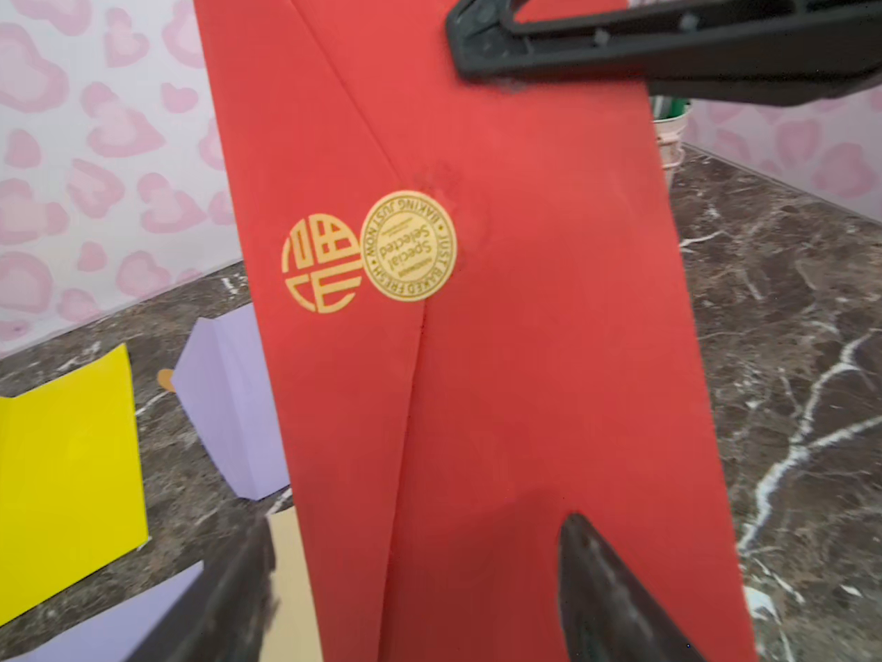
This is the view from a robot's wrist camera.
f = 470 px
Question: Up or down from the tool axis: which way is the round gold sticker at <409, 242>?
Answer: up

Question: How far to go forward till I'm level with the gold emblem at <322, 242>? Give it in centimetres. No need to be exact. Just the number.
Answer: 5

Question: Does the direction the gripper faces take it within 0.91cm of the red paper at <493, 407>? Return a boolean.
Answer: false

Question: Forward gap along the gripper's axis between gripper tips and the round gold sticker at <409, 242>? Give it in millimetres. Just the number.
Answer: 45

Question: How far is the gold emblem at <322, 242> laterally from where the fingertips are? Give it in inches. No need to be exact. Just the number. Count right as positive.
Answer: -1

